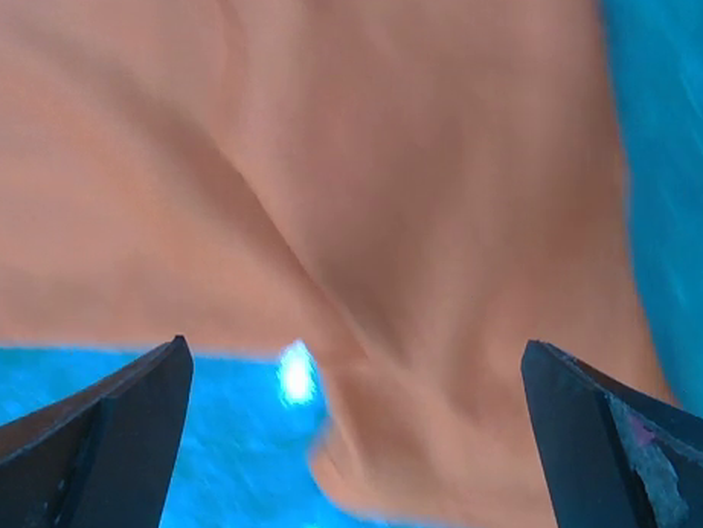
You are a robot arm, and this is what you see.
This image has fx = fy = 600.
lens-to-cloth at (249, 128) distance: 208 millimetres.
TCP lateral offset to the cloth: Left by 37 millimetres.
